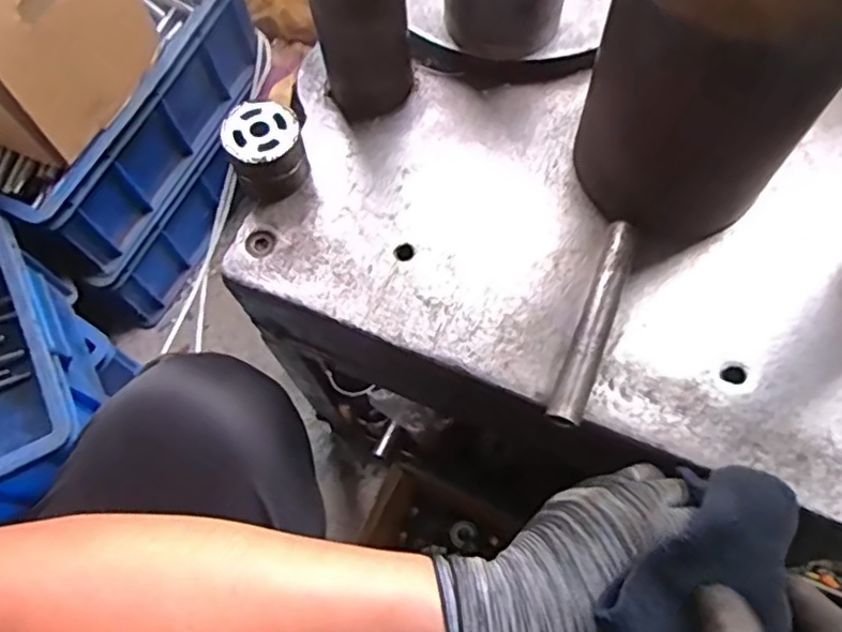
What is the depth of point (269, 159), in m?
0.446
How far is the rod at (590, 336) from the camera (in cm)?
42.6
